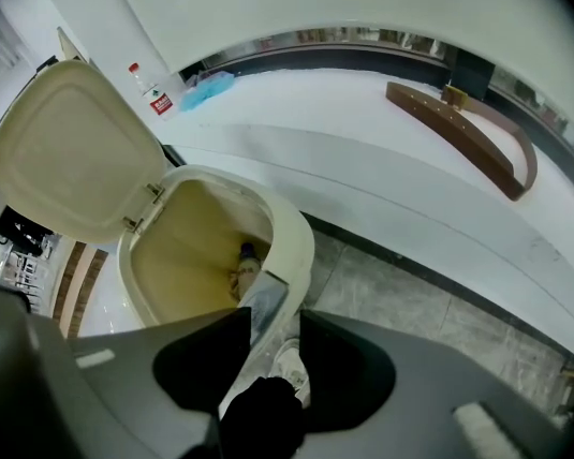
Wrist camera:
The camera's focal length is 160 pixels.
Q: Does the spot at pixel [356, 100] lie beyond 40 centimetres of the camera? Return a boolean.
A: False
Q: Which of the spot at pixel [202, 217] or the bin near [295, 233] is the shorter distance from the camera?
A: The bin near [295, 233]
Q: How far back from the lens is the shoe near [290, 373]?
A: Roughly 33.6 centimetres
